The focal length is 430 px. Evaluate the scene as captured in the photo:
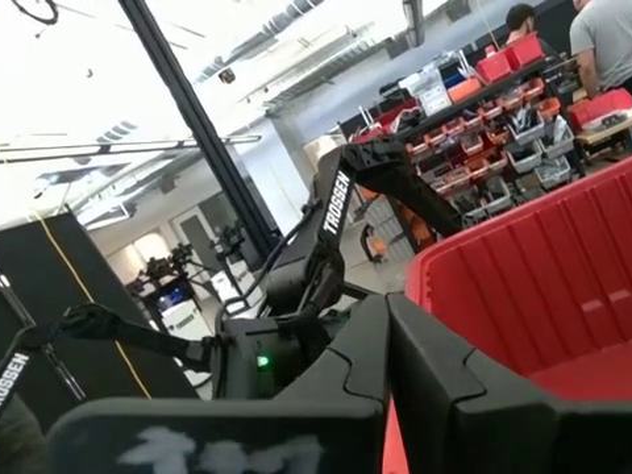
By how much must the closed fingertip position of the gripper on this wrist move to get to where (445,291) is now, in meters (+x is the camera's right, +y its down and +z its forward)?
(0.137, 0.046, 0.388)

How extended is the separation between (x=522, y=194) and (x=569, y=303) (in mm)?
1906

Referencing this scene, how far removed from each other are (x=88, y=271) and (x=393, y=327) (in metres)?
2.680

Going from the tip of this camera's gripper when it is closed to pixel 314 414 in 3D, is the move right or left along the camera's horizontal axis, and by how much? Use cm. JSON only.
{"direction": "left", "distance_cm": 1.8}

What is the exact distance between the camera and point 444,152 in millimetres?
2307

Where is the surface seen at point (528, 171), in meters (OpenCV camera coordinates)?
(1.097, -0.336, 2.119)

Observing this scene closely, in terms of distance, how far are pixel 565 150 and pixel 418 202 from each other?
1733mm

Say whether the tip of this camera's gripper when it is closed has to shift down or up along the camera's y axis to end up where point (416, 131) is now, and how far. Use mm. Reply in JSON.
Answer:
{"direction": "up", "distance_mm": 585}

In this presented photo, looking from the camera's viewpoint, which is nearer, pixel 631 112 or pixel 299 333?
pixel 299 333

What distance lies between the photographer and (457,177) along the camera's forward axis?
2.261m

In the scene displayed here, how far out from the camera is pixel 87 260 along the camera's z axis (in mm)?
2458

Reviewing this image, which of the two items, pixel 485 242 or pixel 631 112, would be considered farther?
pixel 631 112

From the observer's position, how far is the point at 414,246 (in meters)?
2.710

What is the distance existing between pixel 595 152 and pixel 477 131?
586mm

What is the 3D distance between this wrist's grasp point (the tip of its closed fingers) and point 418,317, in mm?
22

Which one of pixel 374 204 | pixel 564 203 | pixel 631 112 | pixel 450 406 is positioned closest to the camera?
pixel 450 406

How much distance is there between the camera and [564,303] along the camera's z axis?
49.2cm

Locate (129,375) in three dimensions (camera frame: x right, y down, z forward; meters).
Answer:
(-1.039, 0.778, 2.431)

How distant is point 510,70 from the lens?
79.23 inches

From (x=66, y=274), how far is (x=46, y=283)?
0.364ft

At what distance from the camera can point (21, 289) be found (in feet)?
7.021

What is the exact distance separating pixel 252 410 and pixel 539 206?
0.517 metres

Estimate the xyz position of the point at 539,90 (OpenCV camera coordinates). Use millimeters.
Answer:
(1085, -714, 1991)

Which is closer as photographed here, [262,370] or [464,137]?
[262,370]

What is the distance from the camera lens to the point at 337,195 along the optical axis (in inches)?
20.66

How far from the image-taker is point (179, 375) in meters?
2.660

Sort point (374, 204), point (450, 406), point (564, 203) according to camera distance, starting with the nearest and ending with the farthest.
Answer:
point (450, 406), point (564, 203), point (374, 204)
